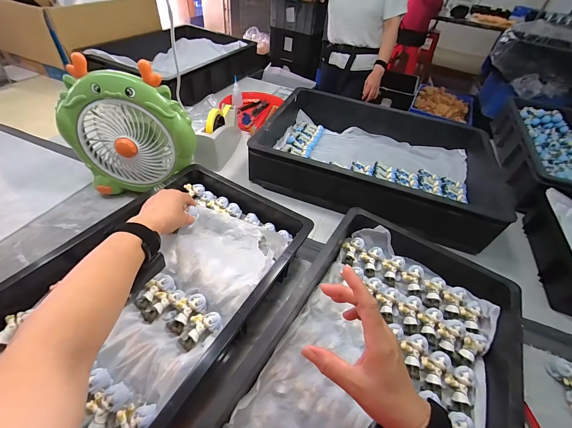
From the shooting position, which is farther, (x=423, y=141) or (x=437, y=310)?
(x=423, y=141)

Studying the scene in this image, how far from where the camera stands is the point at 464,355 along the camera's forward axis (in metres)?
0.40

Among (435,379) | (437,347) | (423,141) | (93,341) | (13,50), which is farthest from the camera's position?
(13,50)

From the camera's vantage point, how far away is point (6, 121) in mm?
860

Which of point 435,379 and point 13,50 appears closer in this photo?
point 435,379

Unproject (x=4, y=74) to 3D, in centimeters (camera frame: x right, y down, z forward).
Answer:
(-100.9, -50.3, 95.5)

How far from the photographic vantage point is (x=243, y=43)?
113.7cm

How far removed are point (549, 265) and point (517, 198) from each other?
0.24m

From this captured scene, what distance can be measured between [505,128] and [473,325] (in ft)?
2.42

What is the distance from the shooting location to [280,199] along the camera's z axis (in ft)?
2.23

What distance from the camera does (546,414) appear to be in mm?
367

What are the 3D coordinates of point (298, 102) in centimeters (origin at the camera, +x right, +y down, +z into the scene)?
(4.3, -37.5, 89.5)

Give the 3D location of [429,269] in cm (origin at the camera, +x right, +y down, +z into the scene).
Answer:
(27.8, 10.7, 51.3)

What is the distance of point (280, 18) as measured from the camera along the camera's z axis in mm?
2014

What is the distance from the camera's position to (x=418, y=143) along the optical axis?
0.82 metres

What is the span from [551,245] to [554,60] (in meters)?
1.46

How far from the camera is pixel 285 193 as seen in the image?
0.68m

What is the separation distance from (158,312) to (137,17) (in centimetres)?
123.7

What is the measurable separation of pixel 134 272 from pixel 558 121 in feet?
4.00

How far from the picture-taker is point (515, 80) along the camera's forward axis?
1.44m

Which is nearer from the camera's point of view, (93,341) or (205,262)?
(93,341)

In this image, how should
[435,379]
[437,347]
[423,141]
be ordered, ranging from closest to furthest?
[435,379] → [437,347] → [423,141]

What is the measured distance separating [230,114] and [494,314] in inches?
29.70
